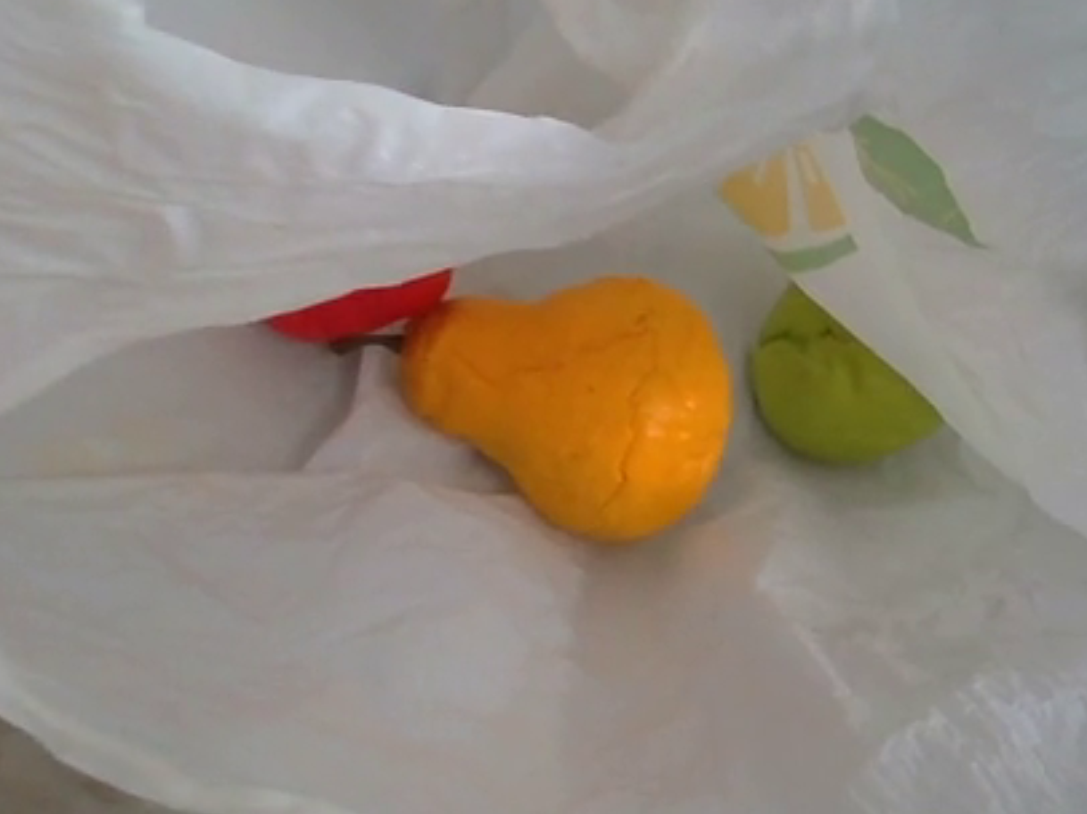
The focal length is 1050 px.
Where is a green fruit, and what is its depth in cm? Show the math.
Location: (842, 386)
Edges: (759, 339), (893, 454)
Size in the image = sqrt((893 - 759)^2 + (454 - 339)^2) = 177 px
True size ≈ 5.8 cm
Distance = focal length * true size / size in the image = 1050 * 5.8 / 177 = 34.4 cm
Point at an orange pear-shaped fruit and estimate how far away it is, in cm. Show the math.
Location: (584, 405)
Edges: (446, 434), (732, 393)
Size in the image = sqrt((732 - 446)^2 + (434 - 393)^2) = 289 px
True size ≈ 7.7 cm
Distance = focal length * true size / size in the image = 1050 * 7.7 / 289 = 28.0 cm
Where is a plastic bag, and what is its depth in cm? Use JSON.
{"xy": [477, 660], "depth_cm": 26.7}
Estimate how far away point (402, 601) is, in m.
0.266
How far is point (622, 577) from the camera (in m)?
0.298
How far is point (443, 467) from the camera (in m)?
0.290
